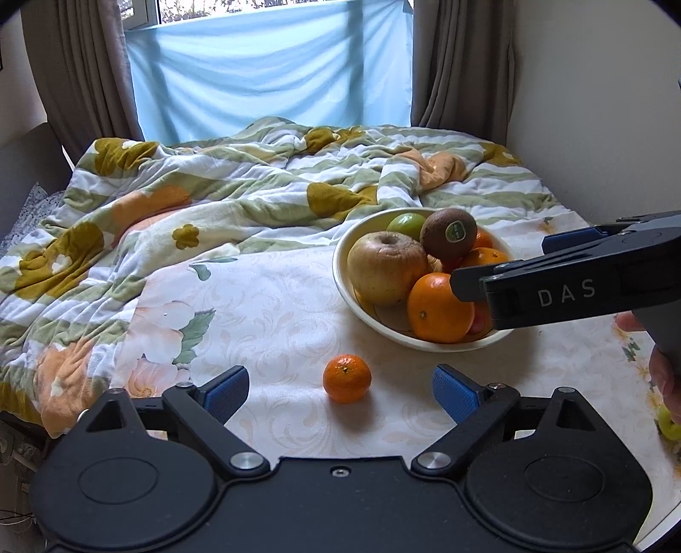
sensor-to-spot at pixel (109, 194) distance	74.8 cm
the spot at pixel (153, 268) vs the spot at pixel (382, 523) depth delta	55.8 cm
depth order the spot at pixel (472, 101) vs the spot at pixel (325, 187) - farther	the spot at pixel (472, 101)
depth to the spot at pixel (412, 220)	30.3 cm
estimated depth of the spot at pixel (185, 172)	73.0 cm
distance between the spot at pixel (472, 101) and the spot at pixel (412, 220)	126.2 cm
est. distance the spot at pixel (185, 172) to the spot at pixel (382, 523)	88.7 cm
Euclidean the spot at pixel (153, 268)–the spot at pixel (325, 187)	43.0 cm
